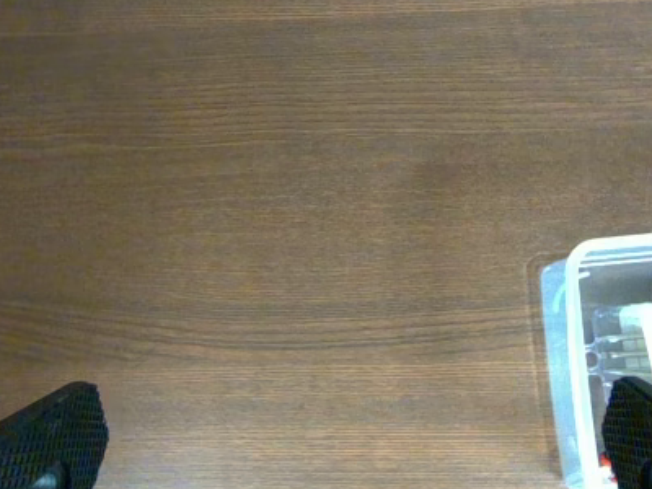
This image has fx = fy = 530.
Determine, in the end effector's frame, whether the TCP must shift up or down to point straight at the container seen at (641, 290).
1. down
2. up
1

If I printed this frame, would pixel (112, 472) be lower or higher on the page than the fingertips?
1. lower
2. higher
1

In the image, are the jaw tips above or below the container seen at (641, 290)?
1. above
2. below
2

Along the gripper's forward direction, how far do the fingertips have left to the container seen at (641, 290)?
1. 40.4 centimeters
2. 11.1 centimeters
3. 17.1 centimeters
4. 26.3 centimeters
4

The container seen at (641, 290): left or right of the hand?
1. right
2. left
1

